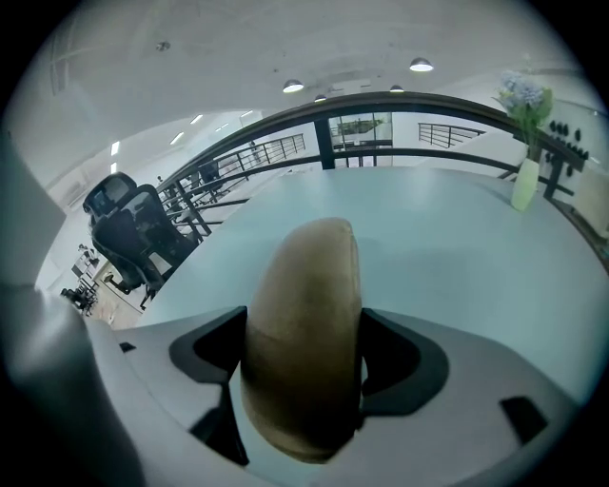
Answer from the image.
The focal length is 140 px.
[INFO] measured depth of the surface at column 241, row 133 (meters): 0.60
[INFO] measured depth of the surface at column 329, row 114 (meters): 0.46
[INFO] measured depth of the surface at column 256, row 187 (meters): 3.34
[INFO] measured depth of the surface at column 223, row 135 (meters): 4.23
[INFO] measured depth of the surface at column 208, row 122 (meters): 3.80
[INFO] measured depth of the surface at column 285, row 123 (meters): 0.52
